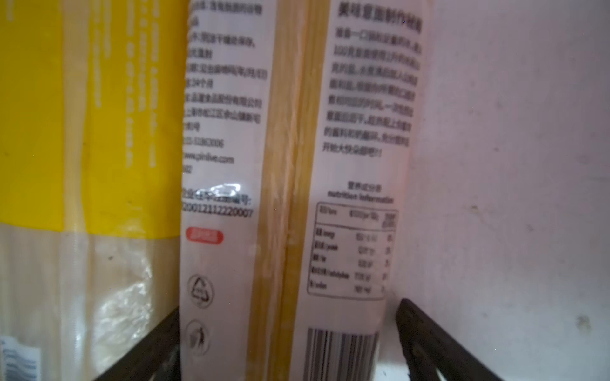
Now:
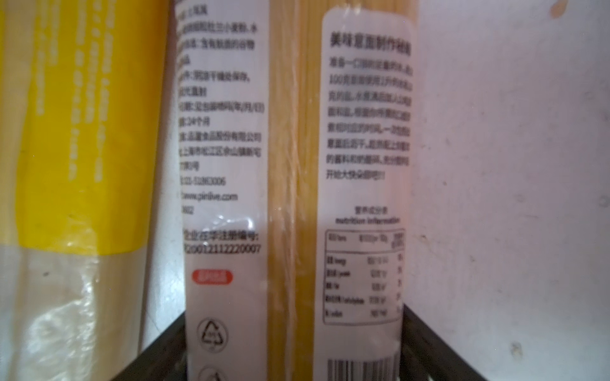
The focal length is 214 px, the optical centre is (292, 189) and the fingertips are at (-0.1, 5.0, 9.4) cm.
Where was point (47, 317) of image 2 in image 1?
[114, 298]
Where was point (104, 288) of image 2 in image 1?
[161, 270]
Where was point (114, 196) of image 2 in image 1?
[167, 181]
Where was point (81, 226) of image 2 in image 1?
[139, 211]
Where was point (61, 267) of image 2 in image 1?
[123, 251]
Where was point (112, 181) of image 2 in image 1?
[165, 166]
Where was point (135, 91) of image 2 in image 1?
[180, 78]
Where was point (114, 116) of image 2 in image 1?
[163, 103]
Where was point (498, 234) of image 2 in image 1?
[558, 202]
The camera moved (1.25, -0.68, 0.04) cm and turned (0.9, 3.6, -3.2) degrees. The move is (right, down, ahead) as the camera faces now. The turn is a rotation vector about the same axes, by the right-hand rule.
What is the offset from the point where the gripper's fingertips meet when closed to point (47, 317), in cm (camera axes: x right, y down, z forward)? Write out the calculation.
Match in image 1: (114, 298)
Lens distortion: small
With the camera's turn undone = (114, 298) rotated by (-0.9, -3.6, 3.2) degrees = (82, 298)
Parallax in x = 82 − 47 = 35 px
Pixels from centre = 82 − 292 = -210 px
Depth = (focal length × move right − pixels from centre × move ahead) / parallax = (214 × 1.25 − (-210) × 0.04) / 35 = (267.5 − (-8.4)) / 35 = 275.9 / 35 = 7.9 cm
Right of the camera ≈ -9.1 cm
Down from the camera ≈ 4.5 cm
Offset = (right, down, depth) − fingertips = (-9.1, 4.5, 7.9) − (-0.1, 5.0, 9.4) = (-9.0, -0.5, -1.5) cm
Is that point where the fingertips would close? no
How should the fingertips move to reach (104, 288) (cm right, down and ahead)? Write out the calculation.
Match in image 1: (161, 270)
Lens distortion: small
With the camera's turn undone = (161, 270) rotated by (-0.9, -3.6, 3.2) degrees = (136, 269)
Parallax in x = 136 − 104 = 32 px
Pixels from centre = 136 − 292 = -156 px
Depth = (focal length × move right − pixels from centre × move ahead) / parallax = (214 × 1.25 − (-156) × 0.04) / 32 = (267.5 − (-6.24)) / 32 = 273.74 / 32 = 8.6 cm
Right of the camera ≈ -7.5 cm
Down from the camera ≈ 3.7 cm
Offset = (right, down, depth) − fingertips = (-7.5, 3.7, 8.6) − (-0.1, 5.0, 9.4) = (-7.4, -1.3, -0.8) cm
Is that point where the fingertips would close? no
